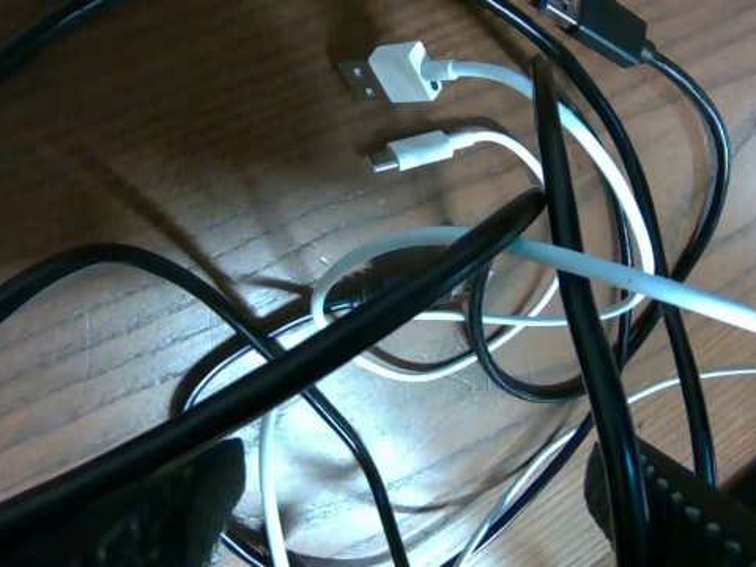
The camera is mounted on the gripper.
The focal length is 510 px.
Hand cam up/down from the tool axis for the black USB plug at [605, 25] - Up
the black USB plug at [605, 25] forward offset from the gripper tips along the approach axis - 9.8 centimetres
the black USB plug at [605, 25] L/R of the fingertips - Right
